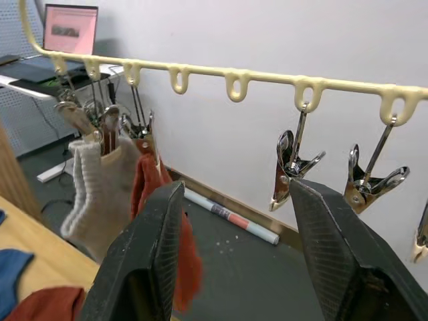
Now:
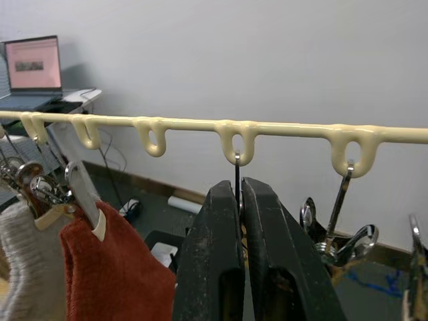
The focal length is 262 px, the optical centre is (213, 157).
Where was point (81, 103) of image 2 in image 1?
[108, 76]
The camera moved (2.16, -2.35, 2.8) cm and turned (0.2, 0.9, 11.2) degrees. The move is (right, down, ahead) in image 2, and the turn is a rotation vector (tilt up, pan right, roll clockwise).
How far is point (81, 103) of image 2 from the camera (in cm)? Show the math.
In image 1: (108, 76)
Lens distortion: small
Corrected for the turn = (108, 76) rotated by (-0.2, -0.9, -11.2) degrees = (90, 99)
Disparity in x = 90 - 81 = 9 px, too small to triangulate
Estimated depth ~ 96.4 cm
